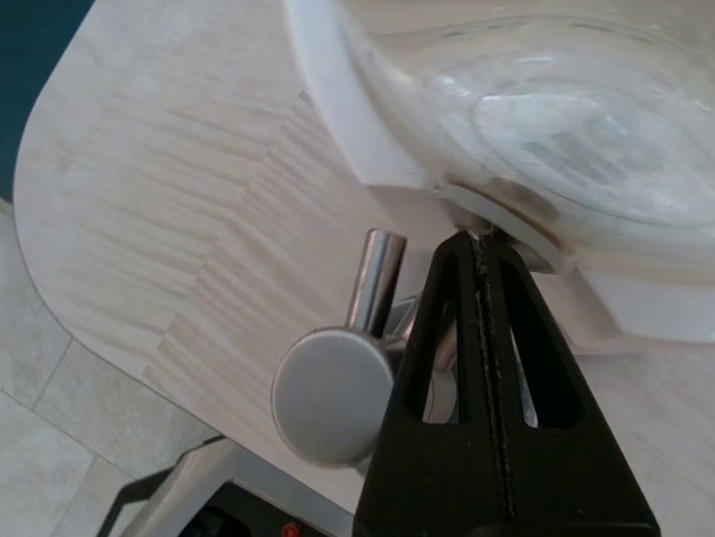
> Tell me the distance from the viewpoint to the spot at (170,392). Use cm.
39
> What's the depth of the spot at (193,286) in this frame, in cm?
40
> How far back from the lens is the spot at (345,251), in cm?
38
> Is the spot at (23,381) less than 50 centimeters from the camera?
no
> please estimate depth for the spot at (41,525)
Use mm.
1280
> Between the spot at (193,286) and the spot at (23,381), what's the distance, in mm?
1159
